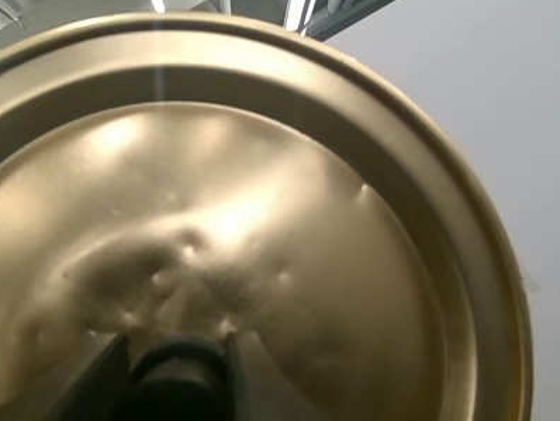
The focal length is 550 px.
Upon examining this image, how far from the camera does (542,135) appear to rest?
44.9 centimetres

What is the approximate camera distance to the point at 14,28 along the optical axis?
2.16 m

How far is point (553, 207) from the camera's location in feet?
1.48

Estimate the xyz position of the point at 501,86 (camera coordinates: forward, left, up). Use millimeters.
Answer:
(446, -173, 97)

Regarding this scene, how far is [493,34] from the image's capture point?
0.45 m

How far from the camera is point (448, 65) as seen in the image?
444 millimetres

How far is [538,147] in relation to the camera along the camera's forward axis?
1.472ft

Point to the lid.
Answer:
(197, 193)

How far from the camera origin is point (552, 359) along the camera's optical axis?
17.80 inches

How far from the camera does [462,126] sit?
44.4 centimetres

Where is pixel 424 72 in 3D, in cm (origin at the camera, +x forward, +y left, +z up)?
(44.3, -11.2, 10.9)
